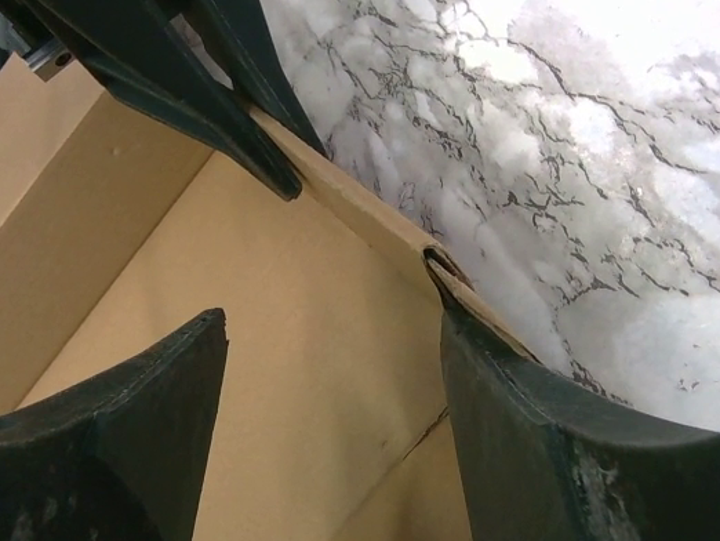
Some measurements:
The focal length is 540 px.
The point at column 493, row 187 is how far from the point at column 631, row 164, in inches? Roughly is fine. 2 inches
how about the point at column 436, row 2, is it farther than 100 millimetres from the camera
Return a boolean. true
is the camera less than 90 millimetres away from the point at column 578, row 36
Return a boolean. false
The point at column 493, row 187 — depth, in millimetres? 198 millimetres
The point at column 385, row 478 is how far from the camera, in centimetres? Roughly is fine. 18 centimetres
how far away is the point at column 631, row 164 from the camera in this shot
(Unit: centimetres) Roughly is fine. 17 centimetres
